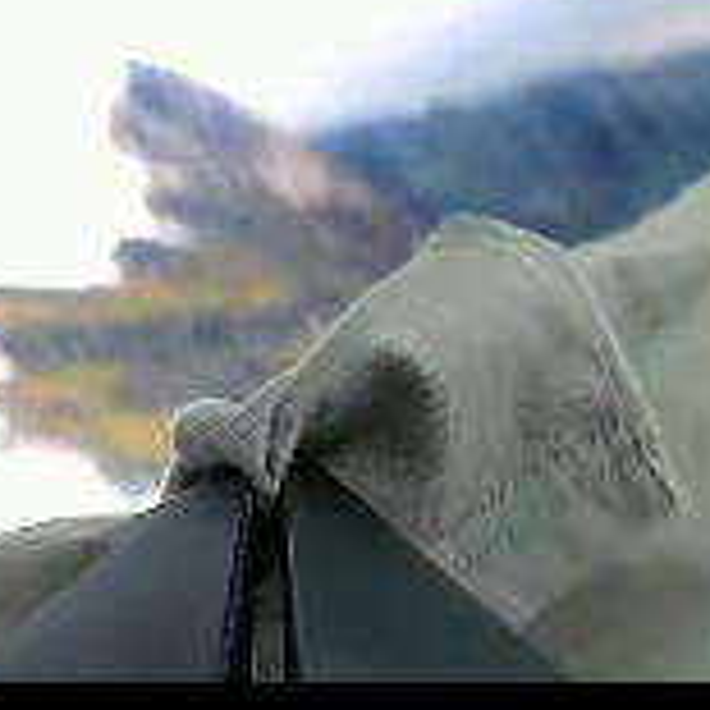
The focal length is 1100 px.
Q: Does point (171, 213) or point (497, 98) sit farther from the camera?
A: The farther one is point (497, 98).
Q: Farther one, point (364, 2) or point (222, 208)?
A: I think point (364, 2).
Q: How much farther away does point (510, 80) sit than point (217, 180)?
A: Something like 155 mm.
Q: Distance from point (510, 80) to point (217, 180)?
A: Best guess: 300 mm.
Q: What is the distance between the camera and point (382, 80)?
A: Roughly 897 mm from the viewpoint.
